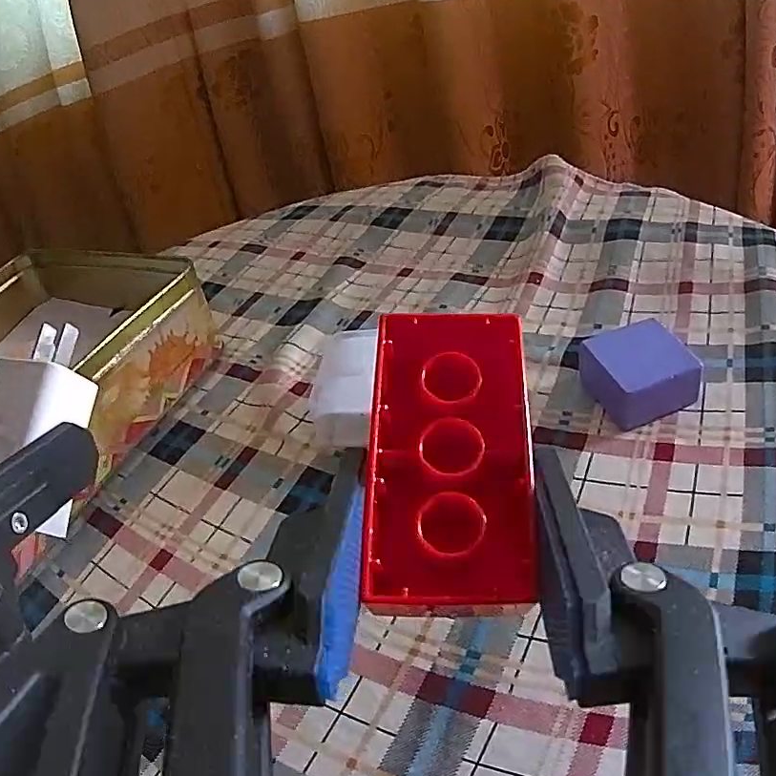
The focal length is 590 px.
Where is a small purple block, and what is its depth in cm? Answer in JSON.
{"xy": [641, 373], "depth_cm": 21.6}
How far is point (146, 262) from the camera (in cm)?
30.4
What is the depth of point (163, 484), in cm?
22.9
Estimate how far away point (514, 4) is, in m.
0.58
